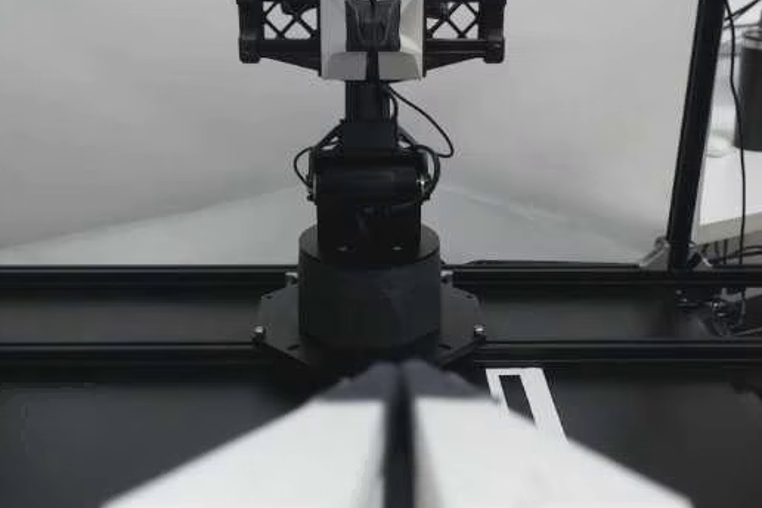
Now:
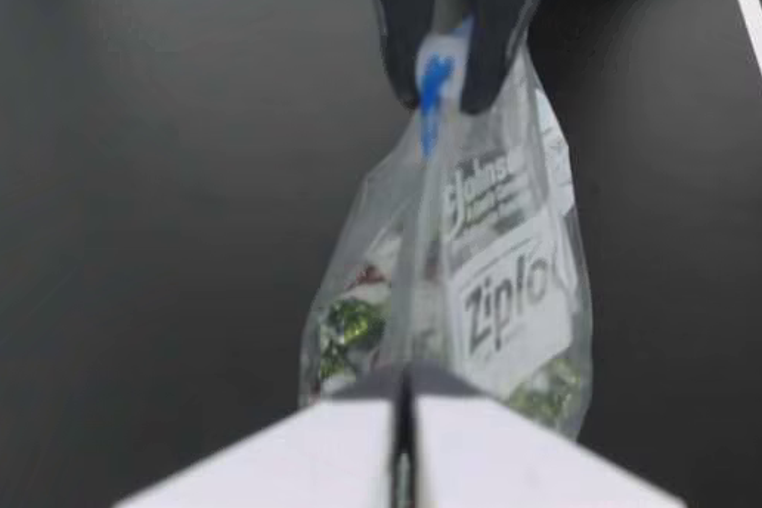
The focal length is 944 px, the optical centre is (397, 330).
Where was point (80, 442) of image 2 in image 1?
out of view
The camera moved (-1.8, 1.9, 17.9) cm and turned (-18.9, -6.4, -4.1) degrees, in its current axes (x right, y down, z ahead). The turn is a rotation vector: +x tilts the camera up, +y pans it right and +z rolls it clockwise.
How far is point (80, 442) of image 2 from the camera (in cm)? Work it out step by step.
In image 1: out of view, so can't triangulate
Depth: about 29.0 cm
